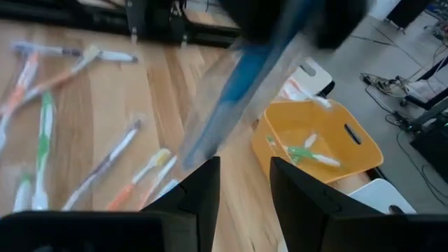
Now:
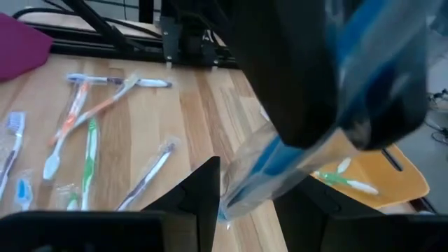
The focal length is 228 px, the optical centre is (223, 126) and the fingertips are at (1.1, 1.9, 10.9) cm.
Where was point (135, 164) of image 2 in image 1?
[98, 142]
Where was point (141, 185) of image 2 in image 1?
[106, 163]
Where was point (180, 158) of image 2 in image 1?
[148, 135]
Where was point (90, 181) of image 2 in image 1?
[46, 159]
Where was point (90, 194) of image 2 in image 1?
[46, 172]
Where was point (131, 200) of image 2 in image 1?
[94, 178]
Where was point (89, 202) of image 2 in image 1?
[46, 181]
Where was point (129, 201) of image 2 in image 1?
[93, 178]
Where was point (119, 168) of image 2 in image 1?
[79, 145]
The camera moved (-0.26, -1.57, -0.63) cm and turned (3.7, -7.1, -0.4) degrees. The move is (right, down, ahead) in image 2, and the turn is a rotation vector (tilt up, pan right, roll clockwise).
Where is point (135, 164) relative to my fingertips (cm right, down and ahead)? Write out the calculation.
Same point in image 1: (98, 142)
Lens distortion: small
Without the rotation = (98, 142) rotated by (-3.7, 7.1, 0.4) degrees = (132, 155)
Disparity in y = 155 - 164 = -9 px, too small to triangulate
Depth by eye ≈ 33.0 cm
Right of the camera ≈ -12.9 cm
Down from the camera ≈ 5.5 cm
Offset = (right, down, depth) - fingertips = (-12.9, 5.5, 33.0) - (1.1, 1.9, 10.9) = (-14.0, 3.6, 22.1) cm
Between the fingers? no
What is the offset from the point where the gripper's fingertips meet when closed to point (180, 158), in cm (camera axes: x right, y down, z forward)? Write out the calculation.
Same point in image 1: (148, 135)
Lens distortion: small
Without the rotation = (148, 135) rotated by (-3.7, 7.1, 0.4) degrees = (178, 149)
Disparity in y = 149 - 158 = -9 px, too small to triangulate
Depth by eye ≈ 35.8 cm
Right of the camera ≈ -6.9 cm
Down from the camera ≈ 5.0 cm
Offset = (right, down, depth) - fingertips = (-6.9, 5.0, 35.8) - (1.1, 1.9, 10.9) = (-8.0, 3.1, 24.9) cm
Between the fingers? no
